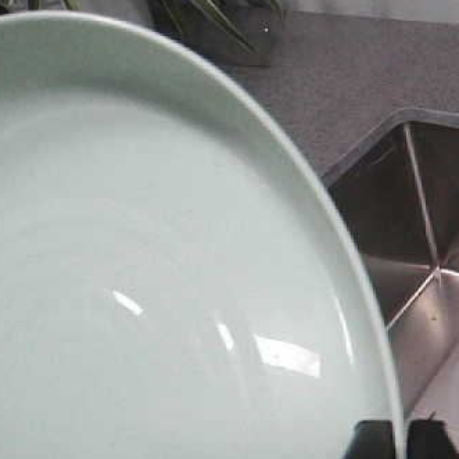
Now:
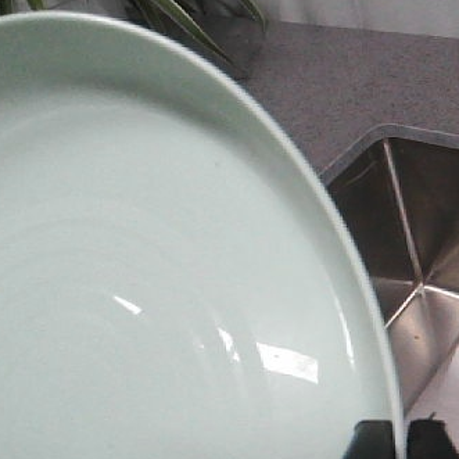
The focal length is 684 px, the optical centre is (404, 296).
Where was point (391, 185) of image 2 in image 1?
[411, 168]
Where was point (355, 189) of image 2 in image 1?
[375, 173]
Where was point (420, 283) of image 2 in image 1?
[437, 267]
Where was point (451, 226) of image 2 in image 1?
out of view
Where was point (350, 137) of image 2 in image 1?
[371, 121]
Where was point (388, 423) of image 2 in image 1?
on the gripper
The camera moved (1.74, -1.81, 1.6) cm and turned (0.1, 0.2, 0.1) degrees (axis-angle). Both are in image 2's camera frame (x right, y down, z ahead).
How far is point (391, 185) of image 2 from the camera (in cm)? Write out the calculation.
Same point in image 1: (411, 168)
Lens distortion: small
Without the rotation = (411, 168) rotated by (-0.1, -0.2, -0.1) degrees = (408, 169)
Parallax in x = 408 - 391 = 17 px
Pixels from centre = 408 - 404 = 4 px
Depth = (focal length * move right - pixels from centre * move ahead) / parallax = (684 * 1.74 - 4 * 1.6) / 17 = (1190.16 - 6.4) / 17 = 1183.76 / 17 = 69.6 cm
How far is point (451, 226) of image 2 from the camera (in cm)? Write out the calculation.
Same point in image 1: out of view, so can't triangulate
Depth by eye ~ 69.7 cm
